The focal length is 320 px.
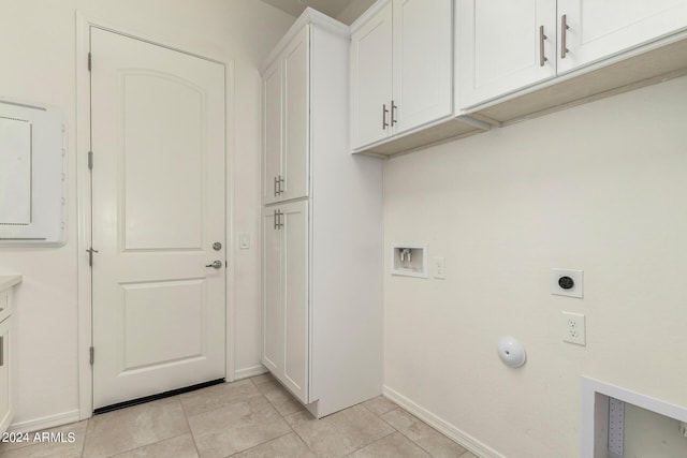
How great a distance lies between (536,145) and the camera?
4.61 ft

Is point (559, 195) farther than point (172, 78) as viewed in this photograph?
No

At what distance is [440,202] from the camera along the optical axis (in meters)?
1.82

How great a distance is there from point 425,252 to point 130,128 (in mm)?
2073

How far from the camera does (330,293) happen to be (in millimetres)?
1948

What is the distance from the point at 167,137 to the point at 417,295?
199 cm

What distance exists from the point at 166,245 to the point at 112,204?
1.35ft

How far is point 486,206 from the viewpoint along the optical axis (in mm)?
1590

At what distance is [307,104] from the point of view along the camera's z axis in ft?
6.25

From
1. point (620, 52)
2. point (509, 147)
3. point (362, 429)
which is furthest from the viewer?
point (362, 429)

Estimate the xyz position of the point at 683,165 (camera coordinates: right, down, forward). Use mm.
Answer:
(1114, -208, 1036)

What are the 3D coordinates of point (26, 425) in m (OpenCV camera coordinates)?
(-1.79, 1.11, 1.78)

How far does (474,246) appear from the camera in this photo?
164 centimetres

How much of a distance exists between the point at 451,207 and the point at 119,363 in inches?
90.2

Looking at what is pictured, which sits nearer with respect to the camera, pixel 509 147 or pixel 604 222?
pixel 604 222

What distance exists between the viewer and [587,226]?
125 centimetres

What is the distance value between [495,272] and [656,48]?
3.25ft

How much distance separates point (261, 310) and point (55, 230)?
1.39 metres

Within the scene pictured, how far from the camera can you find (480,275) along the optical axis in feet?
5.30

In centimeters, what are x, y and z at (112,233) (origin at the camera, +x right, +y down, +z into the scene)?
(-149, 3, 204)

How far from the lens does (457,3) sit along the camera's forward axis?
1.39 metres

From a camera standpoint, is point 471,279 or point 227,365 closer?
point 471,279

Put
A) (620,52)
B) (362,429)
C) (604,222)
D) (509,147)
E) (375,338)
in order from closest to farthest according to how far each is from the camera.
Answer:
(620,52) → (604,222) → (509,147) → (362,429) → (375,338)
